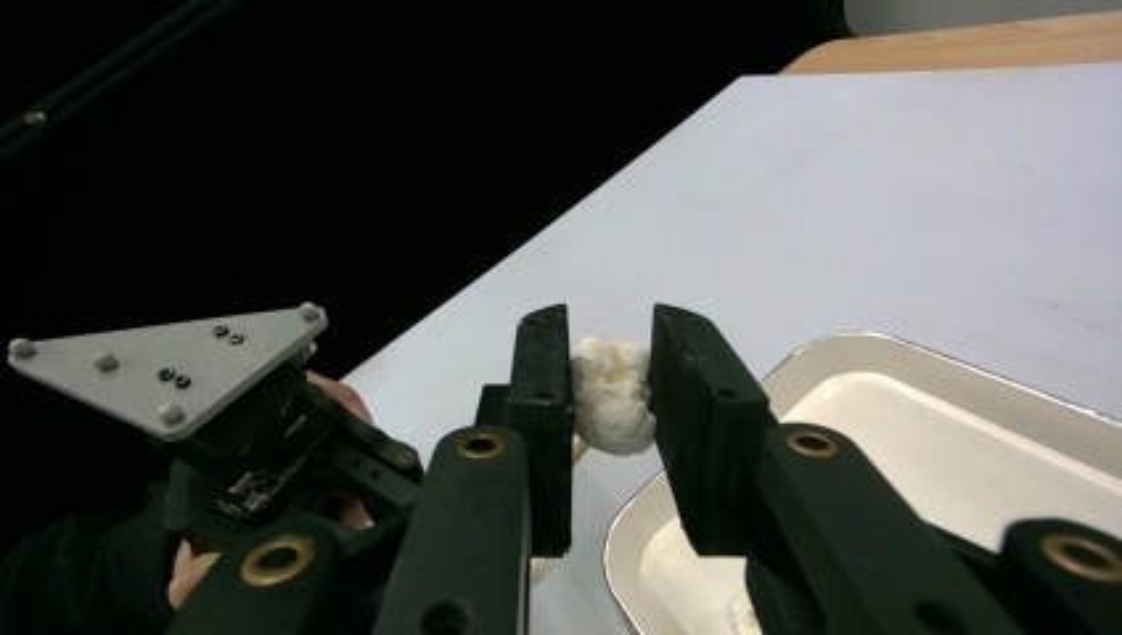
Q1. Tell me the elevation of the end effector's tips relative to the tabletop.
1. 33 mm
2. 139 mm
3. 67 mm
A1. 2

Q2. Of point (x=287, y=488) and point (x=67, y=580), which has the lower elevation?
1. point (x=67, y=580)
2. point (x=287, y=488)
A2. 1

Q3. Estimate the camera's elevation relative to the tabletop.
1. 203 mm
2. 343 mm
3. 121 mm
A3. 1

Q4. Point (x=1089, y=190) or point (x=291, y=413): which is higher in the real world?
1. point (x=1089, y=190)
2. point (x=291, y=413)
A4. 2

